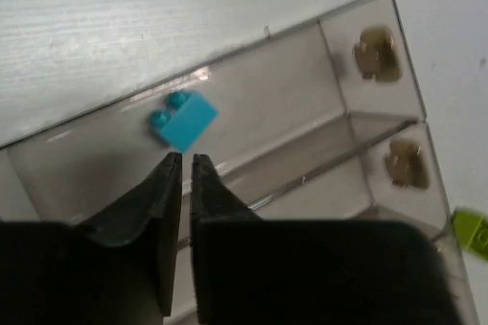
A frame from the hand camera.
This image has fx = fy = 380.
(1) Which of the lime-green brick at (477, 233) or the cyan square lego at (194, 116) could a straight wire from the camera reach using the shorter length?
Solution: the cyan square lego
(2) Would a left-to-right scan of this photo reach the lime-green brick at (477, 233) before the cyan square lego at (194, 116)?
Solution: no
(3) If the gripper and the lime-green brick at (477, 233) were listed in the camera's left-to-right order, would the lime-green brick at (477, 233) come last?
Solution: yes
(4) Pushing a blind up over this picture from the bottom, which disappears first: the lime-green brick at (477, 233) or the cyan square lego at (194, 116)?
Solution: the lime-green brick
